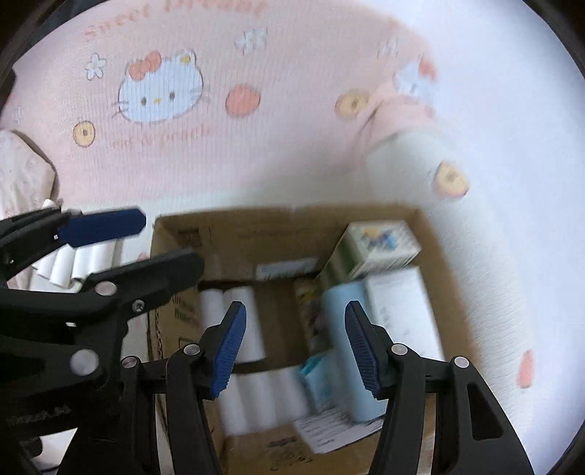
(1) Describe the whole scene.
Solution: An open brown box sits on pale pink and white fabric printed with cartoon characters. Inside it are several packages and containers, mostly white and light blue. Black gripper parts reach in from the left and bottom of the view.
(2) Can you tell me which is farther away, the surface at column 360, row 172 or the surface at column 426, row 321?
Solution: surface at column 360, row 172
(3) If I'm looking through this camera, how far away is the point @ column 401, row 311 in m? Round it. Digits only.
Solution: 0.21
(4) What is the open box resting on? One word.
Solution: Fabric
